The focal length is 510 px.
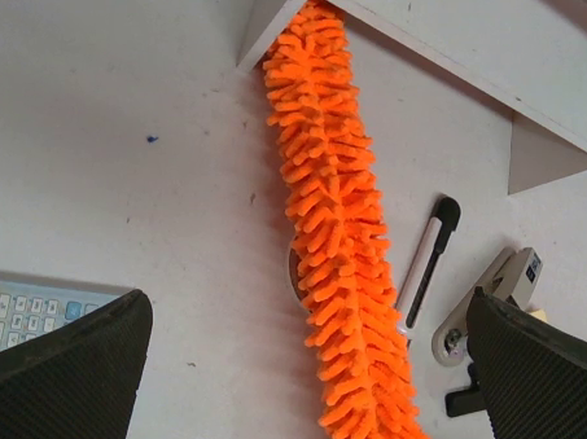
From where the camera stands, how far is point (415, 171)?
493 mm

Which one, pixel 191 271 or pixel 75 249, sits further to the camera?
pixel 191 271

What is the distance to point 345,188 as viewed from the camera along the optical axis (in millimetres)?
364

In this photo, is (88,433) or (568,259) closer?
(88,433)

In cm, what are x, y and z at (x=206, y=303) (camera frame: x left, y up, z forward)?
(6.3, -6.2, 37.4)

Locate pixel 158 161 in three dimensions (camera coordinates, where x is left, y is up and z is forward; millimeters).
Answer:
(99, 43, 383)

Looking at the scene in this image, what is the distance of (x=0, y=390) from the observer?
0.082 m

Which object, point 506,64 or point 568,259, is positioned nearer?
point 506,64

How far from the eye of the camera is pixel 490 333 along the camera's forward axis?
0.124 meters

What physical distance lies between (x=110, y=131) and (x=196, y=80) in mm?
81

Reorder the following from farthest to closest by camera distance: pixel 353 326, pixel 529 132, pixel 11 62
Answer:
pixel 529 132, pixel 11 62, pixel 353 326

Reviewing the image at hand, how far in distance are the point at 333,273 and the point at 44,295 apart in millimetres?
183

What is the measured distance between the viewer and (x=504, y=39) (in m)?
0.399

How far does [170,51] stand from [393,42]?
0.231 meters

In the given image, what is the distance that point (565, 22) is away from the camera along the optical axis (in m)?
0.440

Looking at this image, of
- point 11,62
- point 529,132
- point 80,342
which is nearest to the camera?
point 80,342

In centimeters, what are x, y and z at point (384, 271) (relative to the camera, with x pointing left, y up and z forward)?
(-6.5, -3.7, 36.2)

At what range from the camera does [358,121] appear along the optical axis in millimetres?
390

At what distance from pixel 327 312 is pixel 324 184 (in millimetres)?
89

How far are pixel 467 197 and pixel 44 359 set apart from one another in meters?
0.480

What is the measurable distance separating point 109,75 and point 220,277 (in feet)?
0.555

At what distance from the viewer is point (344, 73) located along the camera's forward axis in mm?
402

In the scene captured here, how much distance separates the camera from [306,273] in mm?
354
